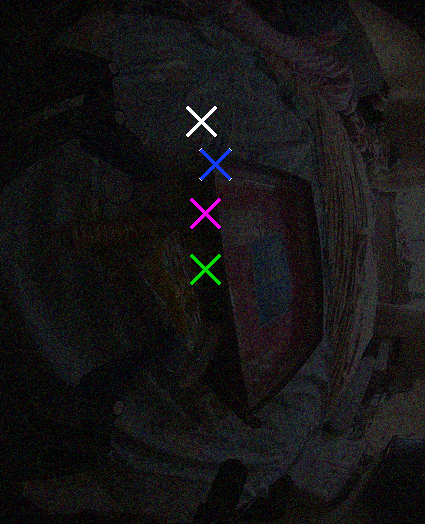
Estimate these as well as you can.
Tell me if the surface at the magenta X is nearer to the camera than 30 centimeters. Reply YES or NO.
YES
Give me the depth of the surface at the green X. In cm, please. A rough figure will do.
18 centimeters
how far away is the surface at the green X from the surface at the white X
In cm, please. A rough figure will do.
17 centimeters
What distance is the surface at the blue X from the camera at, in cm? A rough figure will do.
17 centimeters
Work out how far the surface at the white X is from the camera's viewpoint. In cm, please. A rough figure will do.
20 centimeters
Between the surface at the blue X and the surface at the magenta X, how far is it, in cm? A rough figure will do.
5 centimeters
